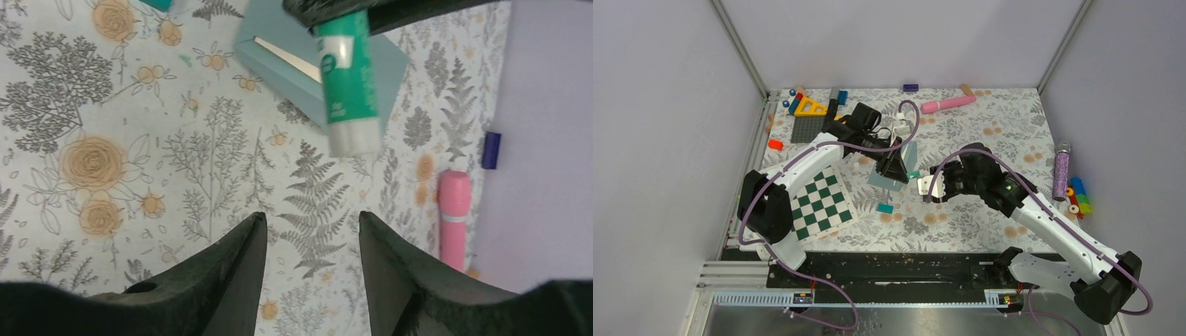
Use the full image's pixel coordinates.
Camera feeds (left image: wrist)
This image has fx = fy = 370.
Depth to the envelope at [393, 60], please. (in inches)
17.7 in.
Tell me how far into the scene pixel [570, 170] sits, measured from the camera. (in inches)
20.9 in.
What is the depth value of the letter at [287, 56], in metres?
0.361 m.
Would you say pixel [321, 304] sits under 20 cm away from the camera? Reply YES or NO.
NO.
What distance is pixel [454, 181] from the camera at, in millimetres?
516 mm.
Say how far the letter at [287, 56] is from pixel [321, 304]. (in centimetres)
28.4 cm.
